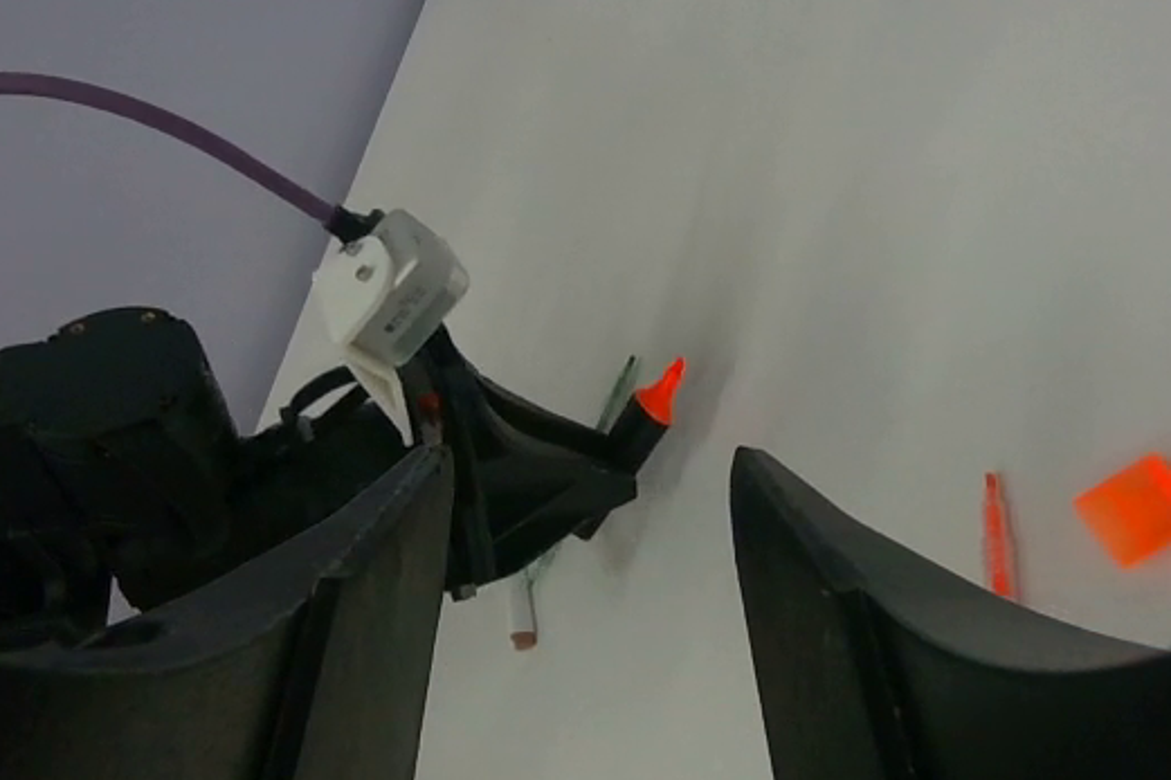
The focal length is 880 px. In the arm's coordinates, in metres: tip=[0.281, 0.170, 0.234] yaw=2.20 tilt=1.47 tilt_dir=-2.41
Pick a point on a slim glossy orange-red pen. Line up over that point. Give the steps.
Slim glossy orange-red pen: pixel (999, 551)
Going straight down, the gripper lands at: (1071, 669)
Error right in the image ≈ -0.011 m
Error up in the image ≈ 0.041 m
Image right, in the arm's axes = (cos(yaw), sin(yaw)) = (cos(2.20), sin(2.20)) = (-0.589, 0.808)
Image up, in the arm's axes = (-sin(yaw), cos(yaw)) = (-0.808, -0.589)
Move = error right * image right + error up * image up = -0.011 * (-0.589, 0.808) + 0.041 * (-0.808, -0.589) = (-0.027, -0.033) m
Goal = tip + move = (0.281, 0.170) + (-0.027, -0.033) = (0.254, 0.137) m
Length of the move = sqrt((-0.027)^2 + (-0.033)^2) = 0.043 m
Lined up before the move (within 0.02 m)? 0.043 >= 0.02, so no
